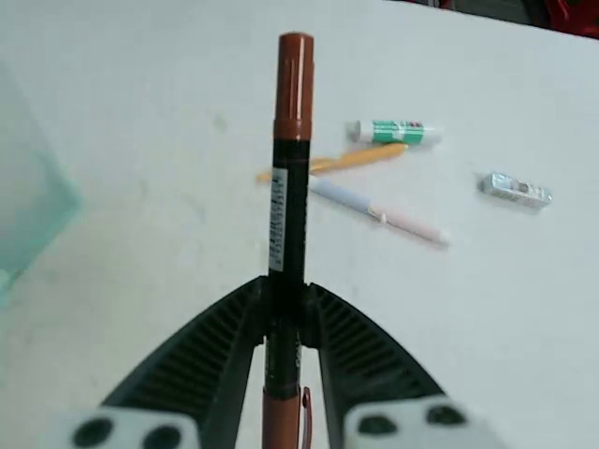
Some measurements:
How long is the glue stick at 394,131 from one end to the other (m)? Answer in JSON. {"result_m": 0.087}
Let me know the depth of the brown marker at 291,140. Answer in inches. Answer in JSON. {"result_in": 4.3}
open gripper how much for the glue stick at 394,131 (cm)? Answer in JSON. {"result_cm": 2.1}
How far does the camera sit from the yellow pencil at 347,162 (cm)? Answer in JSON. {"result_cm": 37.7}
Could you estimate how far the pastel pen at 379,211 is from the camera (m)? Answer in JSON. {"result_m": 0.364}
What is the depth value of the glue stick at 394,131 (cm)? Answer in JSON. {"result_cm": 38.4}
